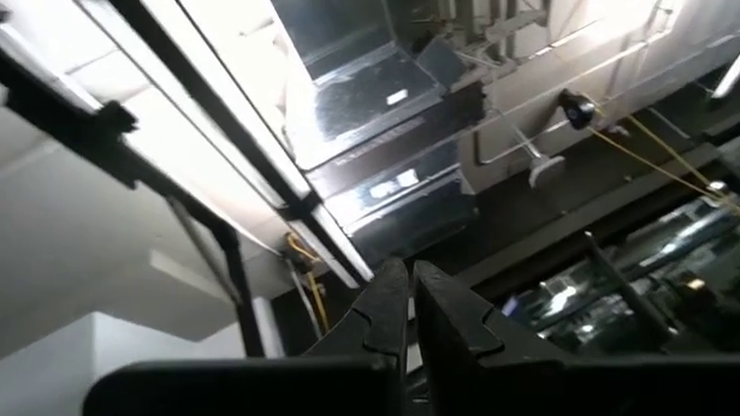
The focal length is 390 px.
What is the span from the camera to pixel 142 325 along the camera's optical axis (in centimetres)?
352.6

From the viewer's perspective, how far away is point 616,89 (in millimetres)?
3710

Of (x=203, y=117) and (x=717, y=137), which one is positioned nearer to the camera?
(x=203, y=117)

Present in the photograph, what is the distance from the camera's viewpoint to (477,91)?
251.9 centimetres

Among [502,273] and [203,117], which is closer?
[203,117]

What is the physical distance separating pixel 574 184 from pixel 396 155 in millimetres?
2498

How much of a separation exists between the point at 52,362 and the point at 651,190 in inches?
214.91

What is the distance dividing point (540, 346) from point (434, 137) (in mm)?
2726

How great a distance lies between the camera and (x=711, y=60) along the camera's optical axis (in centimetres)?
386.5

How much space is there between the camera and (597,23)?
2917mm

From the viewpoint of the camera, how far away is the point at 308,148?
2.256m

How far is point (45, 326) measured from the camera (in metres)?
3.084

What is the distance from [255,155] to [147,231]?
5.769 feet

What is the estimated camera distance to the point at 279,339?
12.951 feet

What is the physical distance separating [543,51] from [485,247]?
2031mm

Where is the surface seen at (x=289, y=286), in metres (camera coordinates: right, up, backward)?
(-0.852, -0.838, -4.160)

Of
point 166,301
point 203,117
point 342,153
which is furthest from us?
point 166,301

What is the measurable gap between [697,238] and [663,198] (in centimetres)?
62.1

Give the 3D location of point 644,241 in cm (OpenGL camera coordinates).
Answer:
(302.1, -36.5, -418.1)

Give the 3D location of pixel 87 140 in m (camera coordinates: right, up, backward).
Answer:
(-0.493, 0.119, -0.685)

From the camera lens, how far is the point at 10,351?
10.057 feet

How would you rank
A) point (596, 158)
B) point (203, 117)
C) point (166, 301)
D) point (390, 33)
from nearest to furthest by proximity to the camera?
point (203, 117) < point (390, 33) < point (166, 301) < point (596, 158)

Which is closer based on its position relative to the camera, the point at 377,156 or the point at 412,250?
the point at 377,156
